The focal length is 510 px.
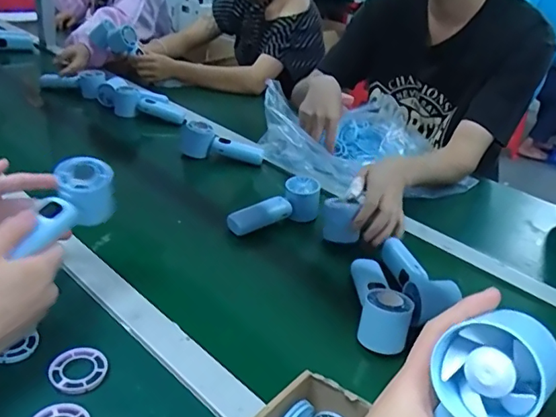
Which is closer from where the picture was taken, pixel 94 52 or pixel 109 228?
pixel 109 228

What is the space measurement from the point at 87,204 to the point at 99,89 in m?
0.656

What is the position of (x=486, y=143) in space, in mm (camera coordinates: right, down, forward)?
(397, -124, 970)

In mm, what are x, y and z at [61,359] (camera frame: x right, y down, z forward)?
(-208, 145, 489)

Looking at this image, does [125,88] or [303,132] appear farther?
[125,88]

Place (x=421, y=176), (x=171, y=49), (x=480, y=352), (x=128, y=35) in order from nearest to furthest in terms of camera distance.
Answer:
1. (x=480, y=352)
2. (x=421, y=176)
3. (x=128, y=35)
4. (x=171, y=49)

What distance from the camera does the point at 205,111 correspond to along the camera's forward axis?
147.4 centimetres

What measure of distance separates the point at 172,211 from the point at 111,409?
13.66 inches

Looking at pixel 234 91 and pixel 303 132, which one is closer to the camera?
pixel 303 132

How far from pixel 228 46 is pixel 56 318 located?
1.598m

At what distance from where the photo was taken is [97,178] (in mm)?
543

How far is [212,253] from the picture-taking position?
30.69 inches

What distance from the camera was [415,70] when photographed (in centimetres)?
117.1

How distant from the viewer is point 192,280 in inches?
30.18

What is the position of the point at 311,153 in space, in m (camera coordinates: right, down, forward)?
(0.061, -0.101, 0.928)

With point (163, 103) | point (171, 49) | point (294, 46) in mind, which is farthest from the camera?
point (171, 49)

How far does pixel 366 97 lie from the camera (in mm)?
1221

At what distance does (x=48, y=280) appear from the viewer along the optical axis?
46.1cm

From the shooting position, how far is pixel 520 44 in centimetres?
99.4

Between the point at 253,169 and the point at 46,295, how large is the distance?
57.4 cm

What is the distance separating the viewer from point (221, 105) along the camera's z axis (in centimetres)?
147.3

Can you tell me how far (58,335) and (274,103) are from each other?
627 mm

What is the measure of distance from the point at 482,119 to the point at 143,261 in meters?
0.728
